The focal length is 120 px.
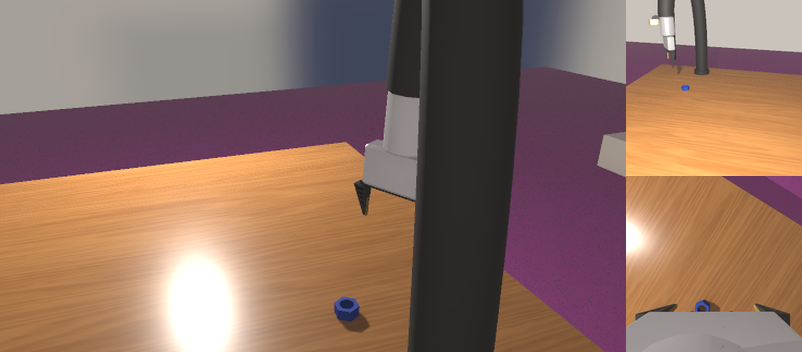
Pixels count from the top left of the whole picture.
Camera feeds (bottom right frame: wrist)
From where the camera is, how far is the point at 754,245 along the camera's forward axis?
0.906ft

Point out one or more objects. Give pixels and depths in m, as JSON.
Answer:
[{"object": "nut", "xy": [702, 303], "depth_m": 0.278}]

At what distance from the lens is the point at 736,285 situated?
284 millimetres

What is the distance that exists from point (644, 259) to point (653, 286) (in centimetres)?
7.2

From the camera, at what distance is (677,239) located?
0.980 ft

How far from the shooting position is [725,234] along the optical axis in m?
0.284

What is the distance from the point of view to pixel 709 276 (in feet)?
0.956

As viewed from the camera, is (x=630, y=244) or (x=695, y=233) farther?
(x=630, y=244)

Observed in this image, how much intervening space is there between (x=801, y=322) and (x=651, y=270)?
0.383 metres

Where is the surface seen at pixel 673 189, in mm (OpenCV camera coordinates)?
(-96, -180, 296)

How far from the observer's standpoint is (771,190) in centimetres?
88.8

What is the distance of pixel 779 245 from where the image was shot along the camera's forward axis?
269 mm

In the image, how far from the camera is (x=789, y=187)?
87.1 centimetres

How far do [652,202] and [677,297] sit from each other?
240mm

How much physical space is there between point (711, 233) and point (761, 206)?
132 mm

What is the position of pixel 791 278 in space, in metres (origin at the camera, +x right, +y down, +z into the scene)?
(0.181, 0.034, 0.267)

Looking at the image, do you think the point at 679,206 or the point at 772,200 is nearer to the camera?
the point at 679,206
